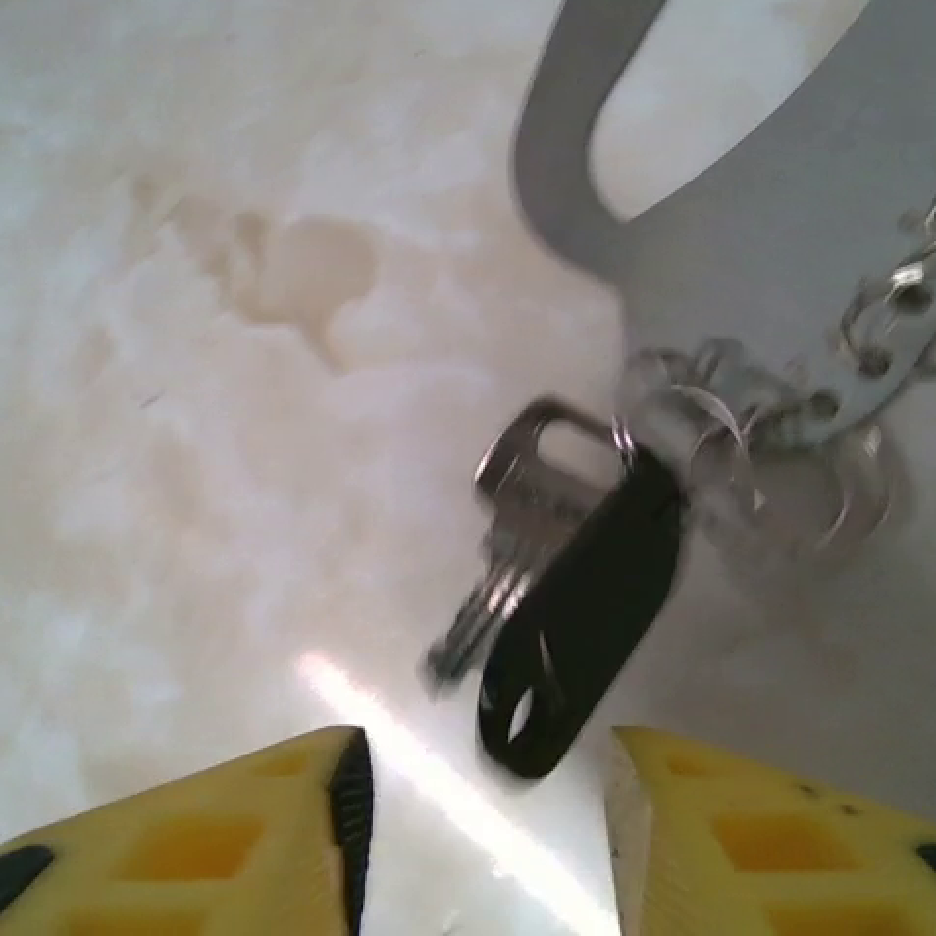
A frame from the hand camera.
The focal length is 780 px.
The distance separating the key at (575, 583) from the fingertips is 2.5 cm.
